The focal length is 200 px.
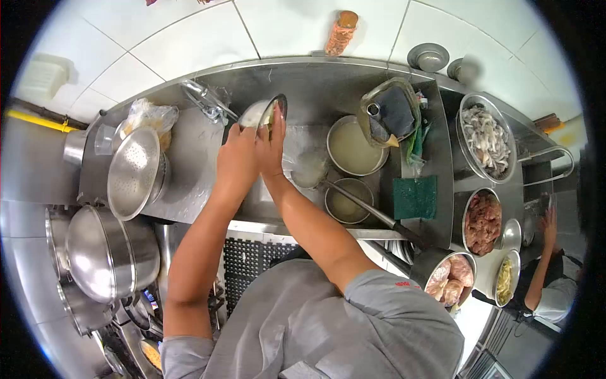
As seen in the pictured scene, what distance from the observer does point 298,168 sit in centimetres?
64.8

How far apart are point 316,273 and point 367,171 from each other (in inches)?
15.23

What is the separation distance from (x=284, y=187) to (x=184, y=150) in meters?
0.391

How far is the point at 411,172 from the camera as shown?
43.3cm

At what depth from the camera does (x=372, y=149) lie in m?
0.573

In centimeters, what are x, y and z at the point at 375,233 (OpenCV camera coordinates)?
(19.7, 10.4, 44.9)

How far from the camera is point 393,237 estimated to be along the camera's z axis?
0.450 metres

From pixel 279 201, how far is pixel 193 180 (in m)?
0.303

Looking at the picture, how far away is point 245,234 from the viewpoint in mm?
1357

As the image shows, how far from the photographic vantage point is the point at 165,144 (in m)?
0.517

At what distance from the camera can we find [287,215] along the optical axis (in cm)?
37.0

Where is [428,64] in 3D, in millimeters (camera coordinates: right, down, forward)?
(298, -287, 289)

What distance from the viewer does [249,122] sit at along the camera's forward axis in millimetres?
345

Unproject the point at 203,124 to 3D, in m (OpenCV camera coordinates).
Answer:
(-0.296, -0.215, 0.539)

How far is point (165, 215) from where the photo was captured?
524 millimetres
